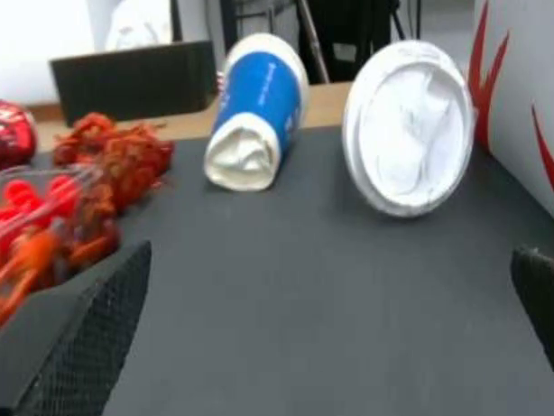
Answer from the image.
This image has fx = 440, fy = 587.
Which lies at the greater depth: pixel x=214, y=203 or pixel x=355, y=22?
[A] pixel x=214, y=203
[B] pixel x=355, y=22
B
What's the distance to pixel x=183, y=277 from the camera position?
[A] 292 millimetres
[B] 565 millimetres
A
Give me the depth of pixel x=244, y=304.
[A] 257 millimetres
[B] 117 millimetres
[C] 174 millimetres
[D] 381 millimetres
A
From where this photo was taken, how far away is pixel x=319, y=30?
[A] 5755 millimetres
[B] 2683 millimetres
B
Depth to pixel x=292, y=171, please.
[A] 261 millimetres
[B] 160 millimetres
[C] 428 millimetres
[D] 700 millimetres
C
